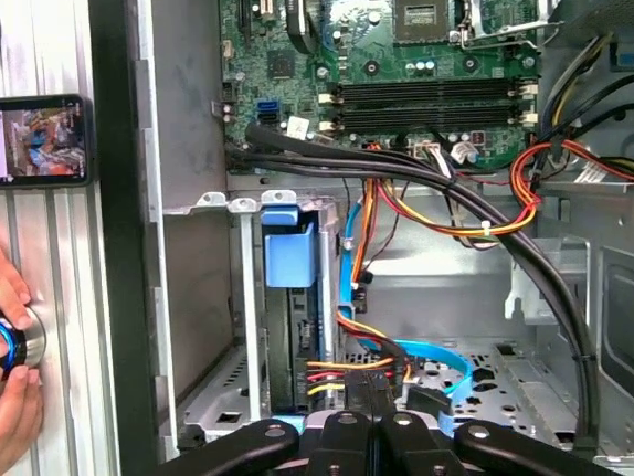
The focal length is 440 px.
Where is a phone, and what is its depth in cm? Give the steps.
Position in the image: (35, 139)
Edge pixels: (37, 96), (41, 183)
Apparent span = sqrt((41 - 37)^2 + (183 - 96)^2) = 87 px
True span: about 7.6 cm
Depth = focal length * true span / apparent span = 440 * 7.6 / 87 = 38.4 cm
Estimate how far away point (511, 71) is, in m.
0.330
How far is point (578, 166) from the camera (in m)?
0.327
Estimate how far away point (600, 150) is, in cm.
33.7
